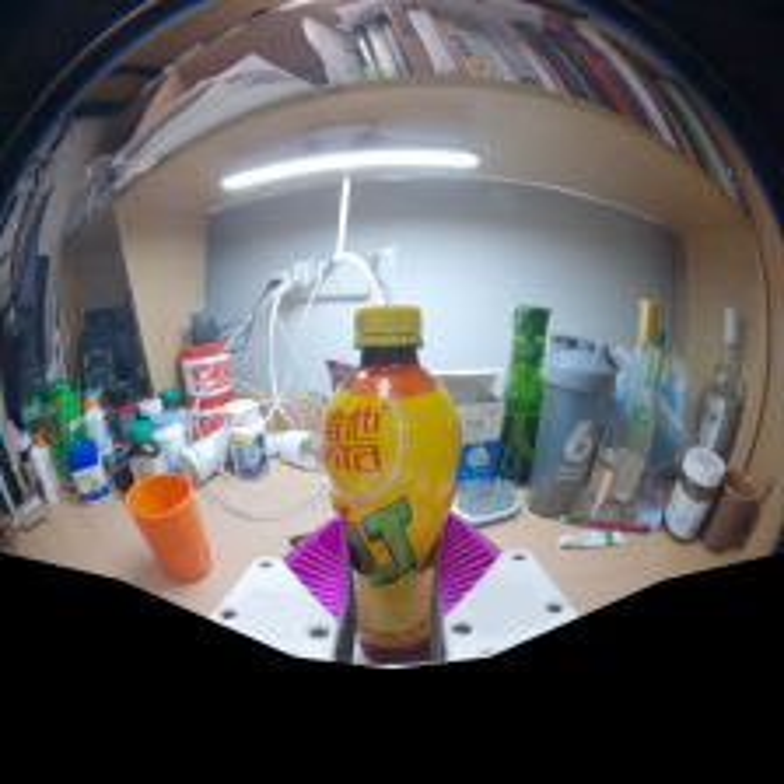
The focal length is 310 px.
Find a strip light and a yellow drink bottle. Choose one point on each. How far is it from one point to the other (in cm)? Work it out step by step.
Strip light: pixel (362, 159), depth ≈ 26.3 cm
Yellow drink bottle: pixel (390, 428), depth ≈ 9.1 cm
Offset in the image plane ≈ 26.8 cm
Depth offset = 26.3 - 9.1 = 17.2 cm
Straight-line distance = sqrt(offset in the image plane^2 + depth offset^2) = sqrt(26.8^2 + 17.2^2) = 31.8 cm
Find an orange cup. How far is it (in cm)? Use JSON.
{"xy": [176, 544], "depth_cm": 18.7}
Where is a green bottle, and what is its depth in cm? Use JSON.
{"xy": [523, 379], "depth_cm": 37.8}
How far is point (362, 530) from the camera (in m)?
0.10
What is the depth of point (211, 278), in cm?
62.7
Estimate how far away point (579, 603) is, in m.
0.19
